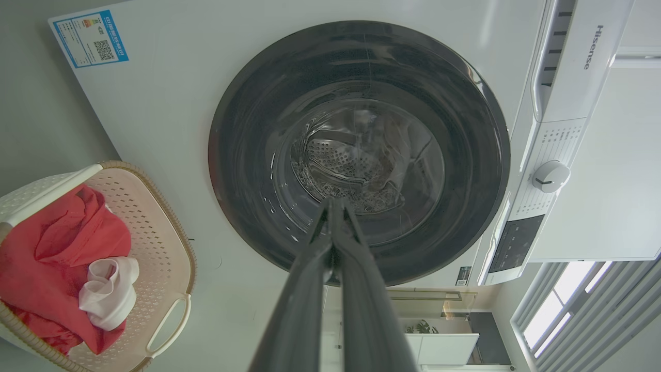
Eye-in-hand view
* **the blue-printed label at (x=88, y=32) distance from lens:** 34.6 centimetres
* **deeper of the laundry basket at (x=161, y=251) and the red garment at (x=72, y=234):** The laundry basket
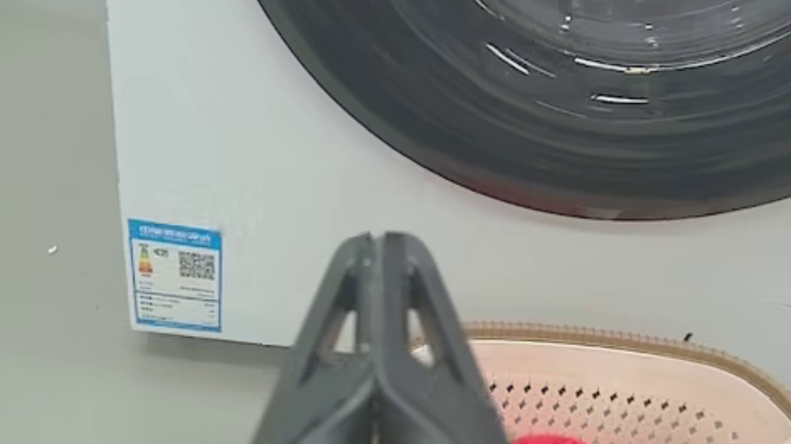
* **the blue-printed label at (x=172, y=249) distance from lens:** 60.7 centimetres
